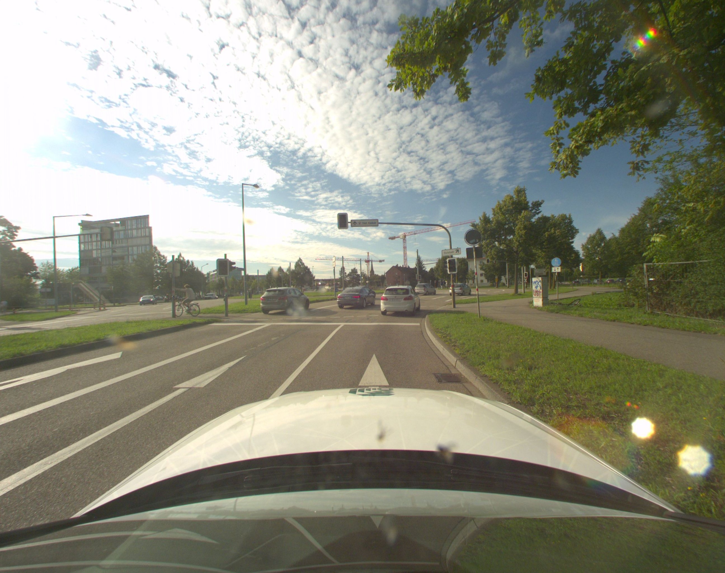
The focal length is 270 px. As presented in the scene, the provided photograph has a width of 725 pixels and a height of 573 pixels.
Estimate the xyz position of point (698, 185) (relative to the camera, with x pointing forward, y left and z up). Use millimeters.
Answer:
(6651, -8098, 2393)

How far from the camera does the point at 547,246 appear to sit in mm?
21733

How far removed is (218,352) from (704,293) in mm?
13966

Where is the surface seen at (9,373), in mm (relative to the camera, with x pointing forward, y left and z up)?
(5124, 6756, -1647)

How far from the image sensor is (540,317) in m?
10.1

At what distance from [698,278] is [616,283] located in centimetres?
269

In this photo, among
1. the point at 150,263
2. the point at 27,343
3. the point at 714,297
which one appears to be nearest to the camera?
the point at 27,343

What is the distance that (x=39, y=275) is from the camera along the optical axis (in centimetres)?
7853

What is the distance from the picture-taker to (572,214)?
1224 inches

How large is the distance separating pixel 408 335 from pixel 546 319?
201 inches

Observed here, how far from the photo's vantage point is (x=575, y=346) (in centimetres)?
540

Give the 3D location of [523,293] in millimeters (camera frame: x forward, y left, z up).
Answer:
(25936, -14880, -861)

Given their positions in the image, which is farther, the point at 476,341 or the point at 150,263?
the point at 150,263

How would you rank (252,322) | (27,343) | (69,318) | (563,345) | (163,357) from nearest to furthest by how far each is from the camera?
(563,345)
(163,357)
(27,343)
(252,322)
(69,318)

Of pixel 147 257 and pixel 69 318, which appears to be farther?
pixel 147 257

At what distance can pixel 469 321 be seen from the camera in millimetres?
9788

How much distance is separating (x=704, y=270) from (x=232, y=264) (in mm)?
19132

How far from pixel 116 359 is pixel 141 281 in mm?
69794

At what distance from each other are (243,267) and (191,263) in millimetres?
65426

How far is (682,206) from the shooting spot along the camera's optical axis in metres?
8.25

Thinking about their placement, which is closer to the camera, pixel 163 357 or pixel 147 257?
pixel 163 357

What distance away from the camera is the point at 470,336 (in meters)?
6.79

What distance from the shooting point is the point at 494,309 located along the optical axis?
1430 centimetres
